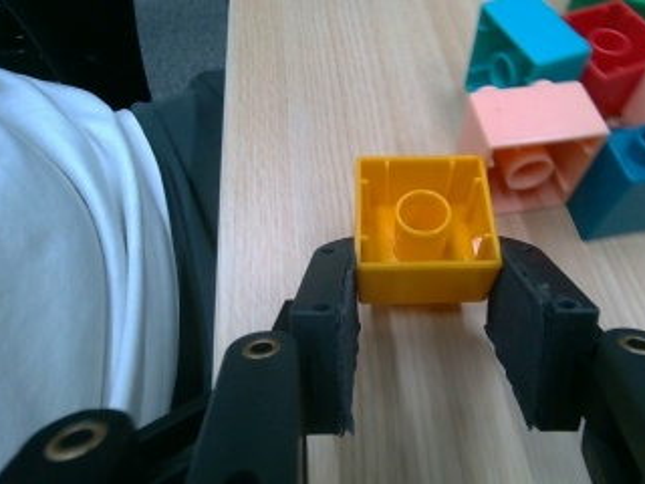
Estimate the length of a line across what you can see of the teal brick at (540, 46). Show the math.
Physical size ≈ 3.5 cm
Opposite edges: (474, 46), (589, 46)
Size in pixels = 589 − 474 = 115 px
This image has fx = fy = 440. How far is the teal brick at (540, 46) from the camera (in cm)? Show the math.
Distance from the camera = focal length × physical size / size in pixels = 440 × 3.5 / 115 = 13.4 cm
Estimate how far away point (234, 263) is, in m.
0.122
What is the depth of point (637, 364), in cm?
6.0
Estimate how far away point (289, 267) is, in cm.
12.2
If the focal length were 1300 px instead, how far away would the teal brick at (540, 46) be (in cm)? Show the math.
Distance from the camera = focal length × physical size / size in pixels = 1300 × 3.5 / 115 = 39.6 cm
